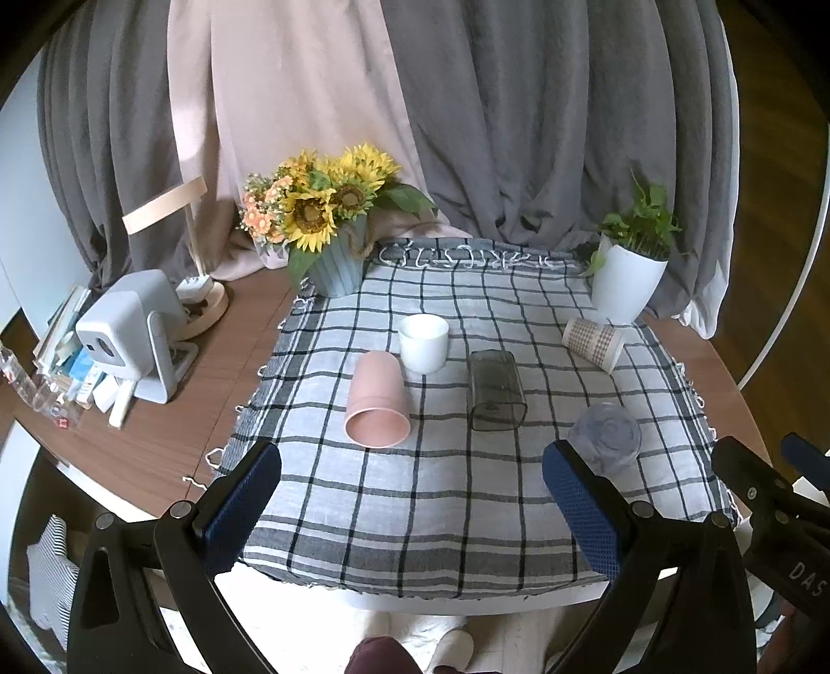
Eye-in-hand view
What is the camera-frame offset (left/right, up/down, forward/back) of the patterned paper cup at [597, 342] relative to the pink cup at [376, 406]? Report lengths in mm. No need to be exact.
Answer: 313mm to the right / 69mm up / 92mm forward
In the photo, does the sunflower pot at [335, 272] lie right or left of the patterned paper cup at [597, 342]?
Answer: left
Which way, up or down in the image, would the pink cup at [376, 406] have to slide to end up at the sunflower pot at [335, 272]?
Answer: up
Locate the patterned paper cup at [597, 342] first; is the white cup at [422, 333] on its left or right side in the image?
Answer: left
